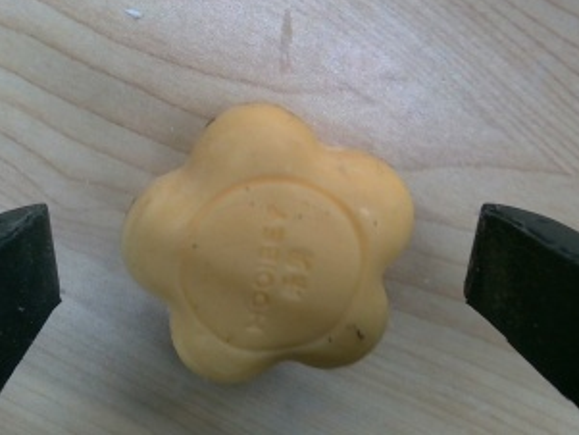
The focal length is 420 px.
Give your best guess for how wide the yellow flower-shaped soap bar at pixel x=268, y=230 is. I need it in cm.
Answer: 5.9 centimetres.
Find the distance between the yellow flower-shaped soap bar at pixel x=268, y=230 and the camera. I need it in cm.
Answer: 8.5 centimetres.
